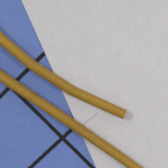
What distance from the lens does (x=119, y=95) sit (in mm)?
248

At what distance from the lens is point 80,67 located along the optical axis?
0.246m

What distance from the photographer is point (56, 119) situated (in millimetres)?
247

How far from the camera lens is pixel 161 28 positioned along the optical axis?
0.241 meters

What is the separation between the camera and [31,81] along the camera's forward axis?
0.817 ft

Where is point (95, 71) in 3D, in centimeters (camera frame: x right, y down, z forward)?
(0.7, -0.8, 24.6)

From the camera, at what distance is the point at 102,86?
0.247 meters

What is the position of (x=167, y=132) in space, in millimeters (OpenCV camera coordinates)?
(54, 31, 251)

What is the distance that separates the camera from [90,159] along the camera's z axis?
0.256 m

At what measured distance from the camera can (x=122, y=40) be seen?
0.243 metres

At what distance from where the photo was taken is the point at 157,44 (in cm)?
24.2

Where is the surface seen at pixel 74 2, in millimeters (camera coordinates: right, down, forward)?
(-5, -48, 240)
